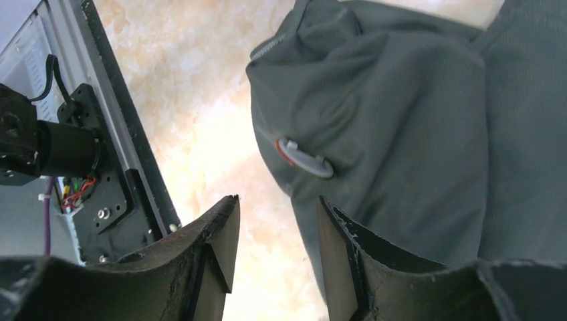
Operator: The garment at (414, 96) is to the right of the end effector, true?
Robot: yes
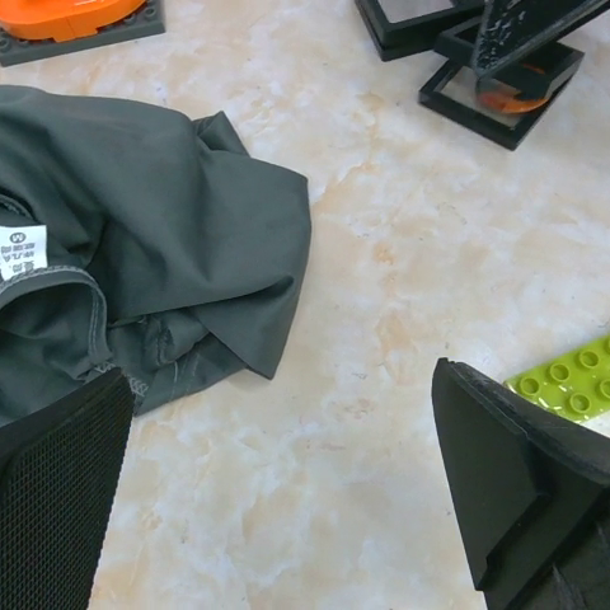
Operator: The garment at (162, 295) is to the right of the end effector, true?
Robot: no
